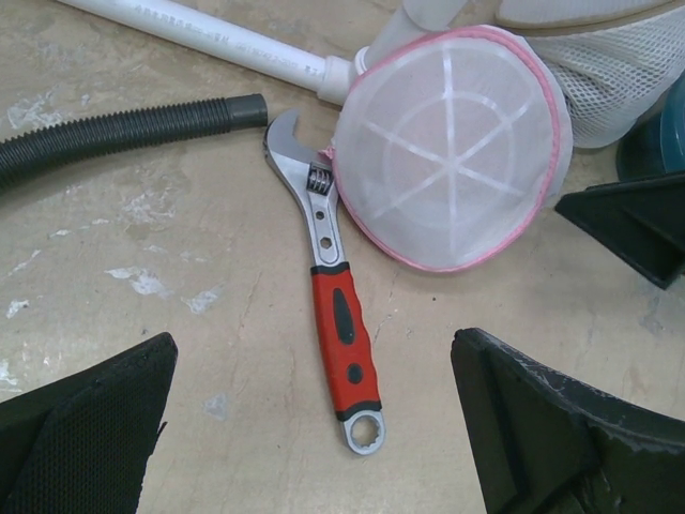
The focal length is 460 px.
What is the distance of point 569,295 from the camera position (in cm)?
42.0

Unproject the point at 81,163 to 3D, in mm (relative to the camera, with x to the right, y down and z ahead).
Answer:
(-170, -61, 299)

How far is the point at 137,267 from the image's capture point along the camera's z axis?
29.8 centimetres

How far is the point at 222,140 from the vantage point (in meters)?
0.334

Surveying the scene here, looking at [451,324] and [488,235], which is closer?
[488,235]

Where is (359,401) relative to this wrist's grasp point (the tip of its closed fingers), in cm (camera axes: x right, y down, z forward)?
(1.8, 7.3, 16.9)

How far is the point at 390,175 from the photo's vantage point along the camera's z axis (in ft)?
1.004

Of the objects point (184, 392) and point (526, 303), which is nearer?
point (184, 392)

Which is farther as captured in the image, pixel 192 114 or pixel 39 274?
pixel 192 114

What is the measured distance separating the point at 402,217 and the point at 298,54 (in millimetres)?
145

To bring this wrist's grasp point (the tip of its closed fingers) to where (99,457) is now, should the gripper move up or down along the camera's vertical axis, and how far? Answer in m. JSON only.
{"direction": "down", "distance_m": 0.018}

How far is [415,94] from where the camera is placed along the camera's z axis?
28.7 cm

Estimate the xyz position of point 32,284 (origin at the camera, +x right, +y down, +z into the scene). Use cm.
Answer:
(-18.7, 1.6, 27.6)

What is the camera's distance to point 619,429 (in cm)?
7.1

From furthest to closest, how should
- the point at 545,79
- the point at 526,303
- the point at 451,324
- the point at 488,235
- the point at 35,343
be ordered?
the point at 526,303 → the point at 451,324 → the point at 488,235 → the point at 545,79 → the point at 35,343

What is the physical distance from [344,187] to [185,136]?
0.374 feet

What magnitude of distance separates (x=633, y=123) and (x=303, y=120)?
31.2cm

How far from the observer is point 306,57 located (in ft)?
1.117

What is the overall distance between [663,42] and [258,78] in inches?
12.19

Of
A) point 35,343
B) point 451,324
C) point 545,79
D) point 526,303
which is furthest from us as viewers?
point 526,303

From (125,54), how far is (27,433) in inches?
12.42

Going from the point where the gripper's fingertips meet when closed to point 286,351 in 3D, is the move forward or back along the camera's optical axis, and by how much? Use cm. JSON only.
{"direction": "forward", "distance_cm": 17.3}

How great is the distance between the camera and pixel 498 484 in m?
0.121

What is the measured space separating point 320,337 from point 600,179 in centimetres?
34.0

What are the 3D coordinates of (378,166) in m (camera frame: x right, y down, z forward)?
(0.024, -0.060, 0.306)

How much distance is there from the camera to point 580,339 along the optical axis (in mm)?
414

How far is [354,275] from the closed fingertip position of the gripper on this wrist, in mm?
203
